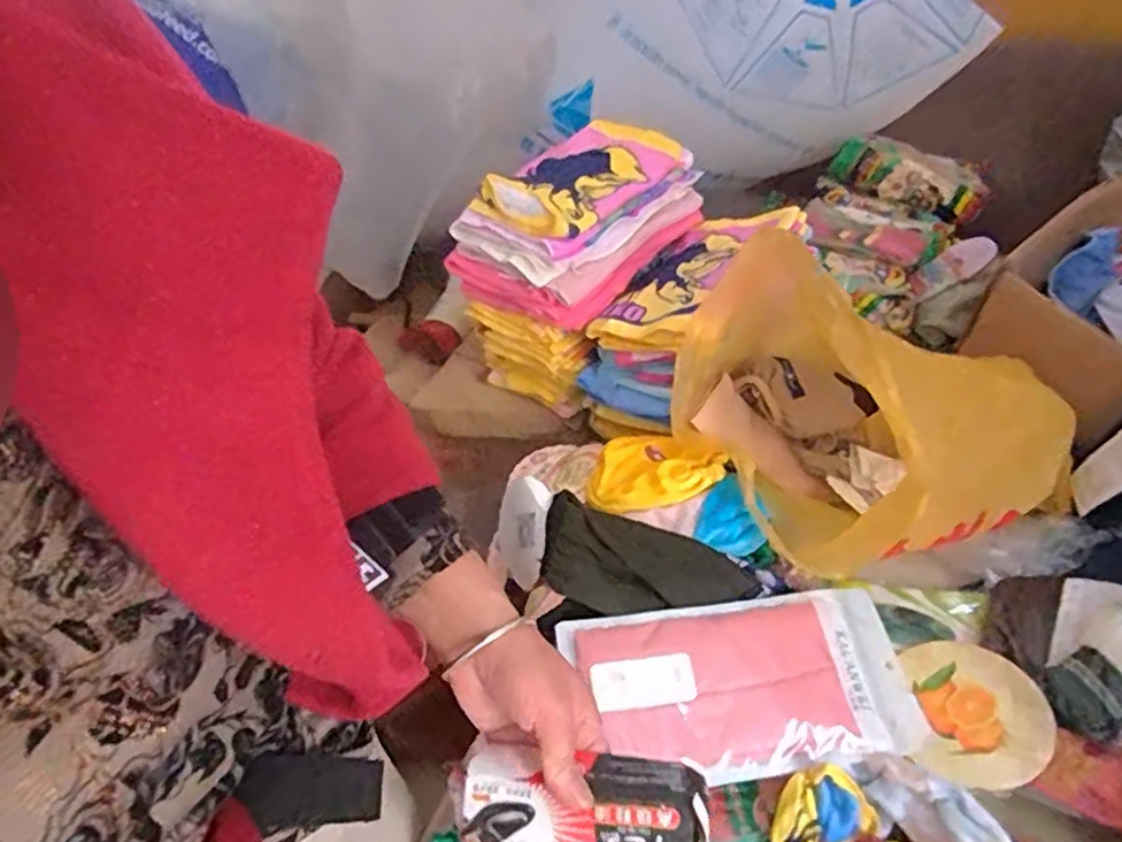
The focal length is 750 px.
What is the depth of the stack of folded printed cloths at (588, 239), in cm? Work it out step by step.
Edge pixels: (482, 302), (662, 133)
Physical span ≈ 32.1 cm
Apparent span = √((662 - 482)² + (302 - 133)²) = 247 px
Distance = focal length × physical span / apparent span = 750 × 32.1 / 247 = 97.5 cm
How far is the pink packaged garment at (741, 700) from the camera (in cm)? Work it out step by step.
Edge pixels: (597, 709), (900, 671)
Physical span ≈ 26.8 cm
Apparent span = √((900 - 597)² + (709 - 671)²) = 305 px
Distance = focal length × physical span / apparent span = 750 × 26.8 / 305 = 65.9 cm
